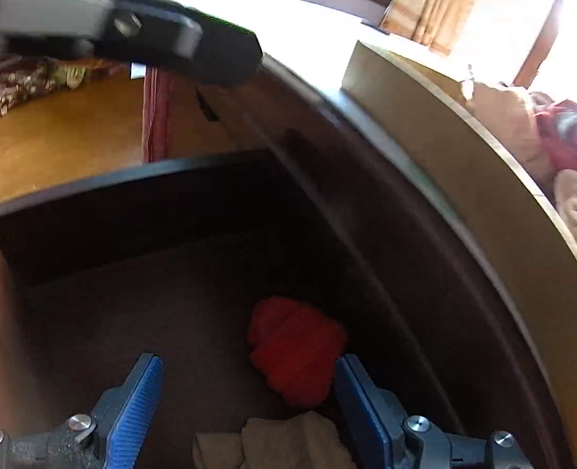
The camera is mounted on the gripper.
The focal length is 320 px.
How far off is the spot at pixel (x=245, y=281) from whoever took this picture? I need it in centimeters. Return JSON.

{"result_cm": 22.7}

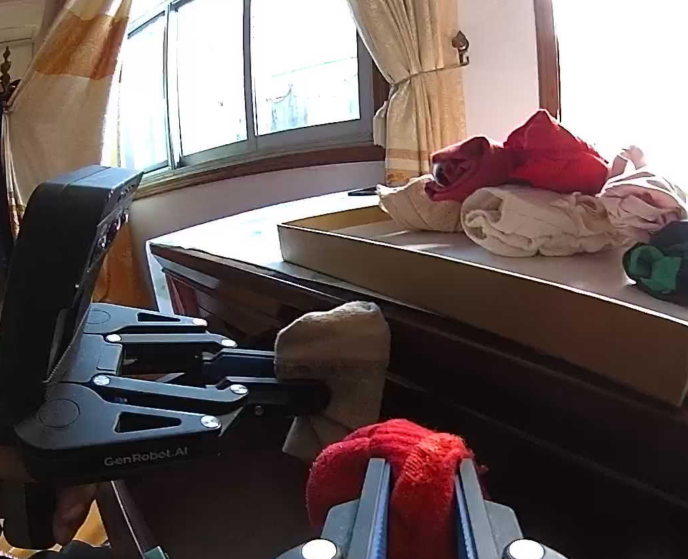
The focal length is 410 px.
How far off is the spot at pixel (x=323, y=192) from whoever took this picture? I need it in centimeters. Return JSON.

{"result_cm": 150.6}

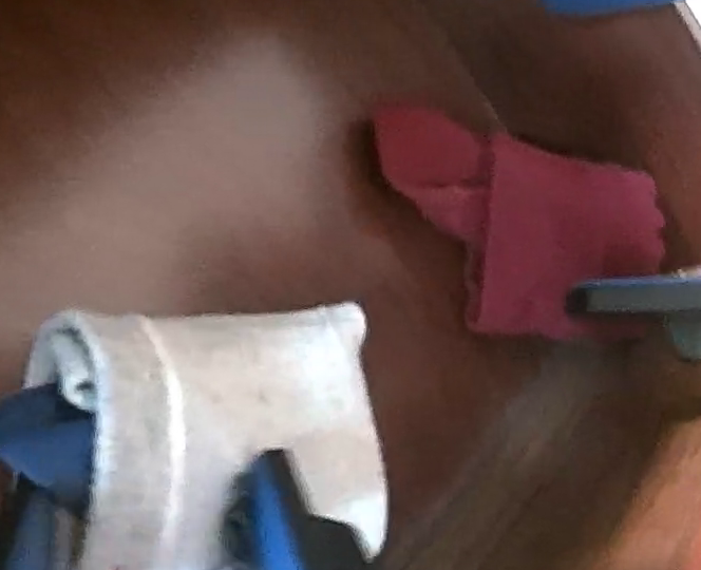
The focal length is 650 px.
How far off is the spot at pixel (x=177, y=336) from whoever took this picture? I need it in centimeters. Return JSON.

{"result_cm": 11.2}

